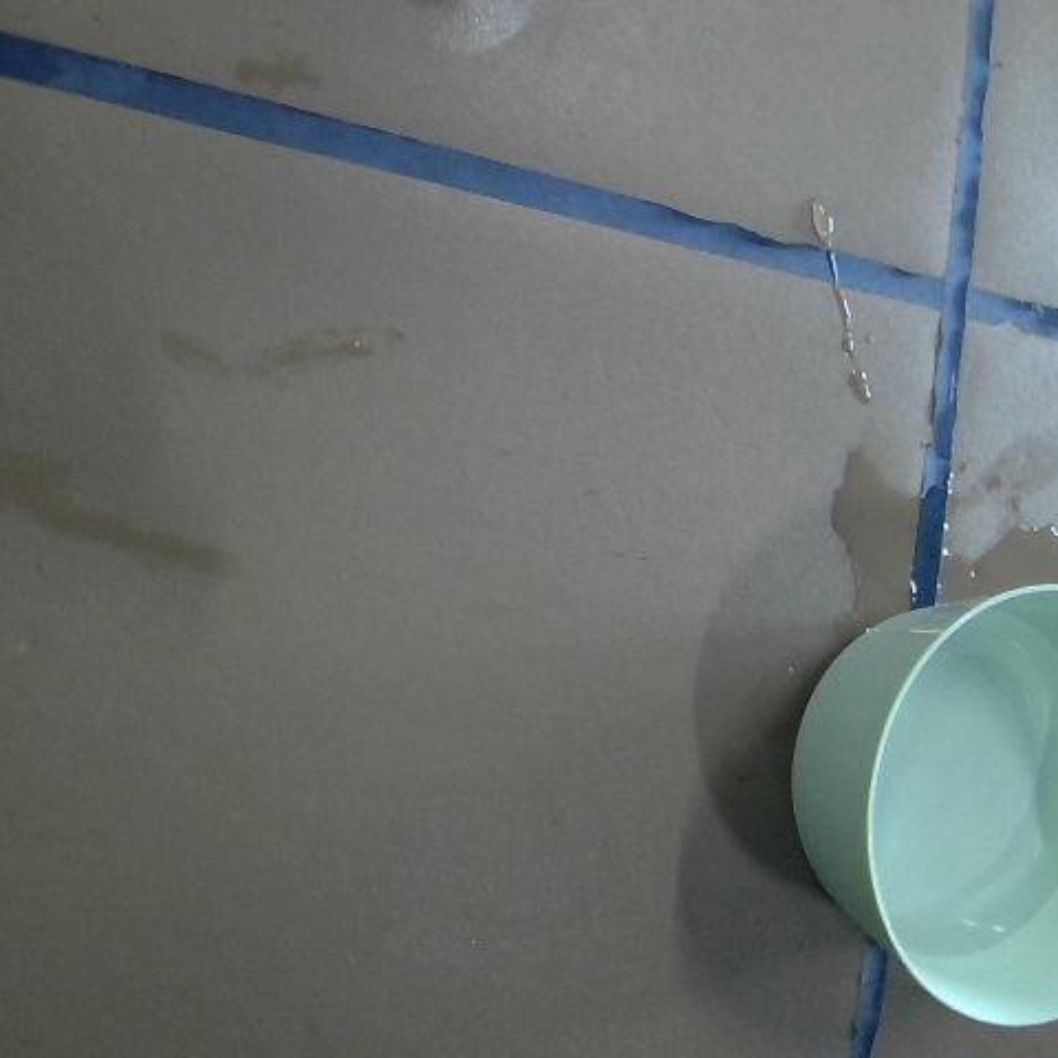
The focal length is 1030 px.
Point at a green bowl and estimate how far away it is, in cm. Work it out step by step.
Location: (951, 743)
Opposite edges: (948, 605), (948, 1003)
Size in the image = 1003 - 605 = 398 px
Physical size ≈ 10.9 cm
Distance = focal length · physical size / size in the image = 1030 · 10.9 / 398 = 28.2 cm
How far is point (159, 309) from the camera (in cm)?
24.3
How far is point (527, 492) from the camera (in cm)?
27.4
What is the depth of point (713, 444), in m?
0.292
